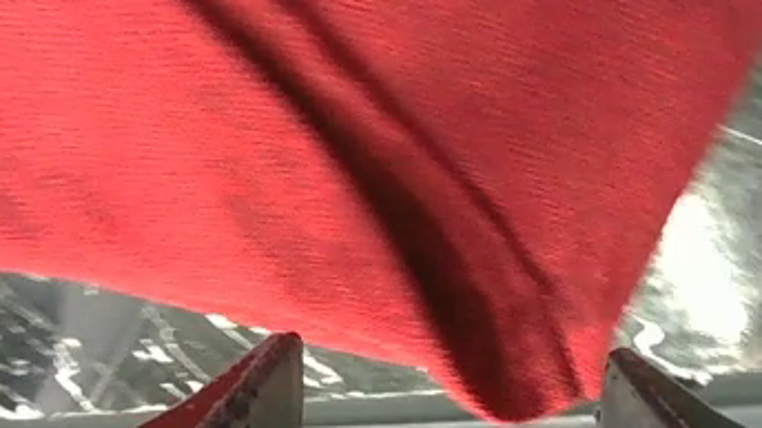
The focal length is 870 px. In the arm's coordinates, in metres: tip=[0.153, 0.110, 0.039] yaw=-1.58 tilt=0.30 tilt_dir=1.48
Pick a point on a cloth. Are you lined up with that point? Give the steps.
Cloth: at (333, 25)
Where the gripper would land: (470, 287)
Gap right in the picture ≈ -0.023 m
Gap up in the picture ≈ 0.049 m
Picture right, in the arm's axes = (cos(yaw), sin(yaw)) = (cos(-1.58), sin(-1.58)) = (-0.009, -1.000)
Picture up, in the arm's axes = (-sin(yaw), cos(yaw)) = (1.000, -0.009)
Move = gap right * picture right + gap up * picture up = -0.023 * (-0.009, -1.000) + 0.049 * (1.000, -0.009) = (0.049, 0.023) m
New position = tip + move = (0.153, 0.110) + (0.049, 0.023) = (0.202, 0.133) m
Distance to move = sqrt(0.049^2 + 0.023^2) = 0.054 m
Lined up (within 0.02 m)? 0.054 >= 0.02, so no
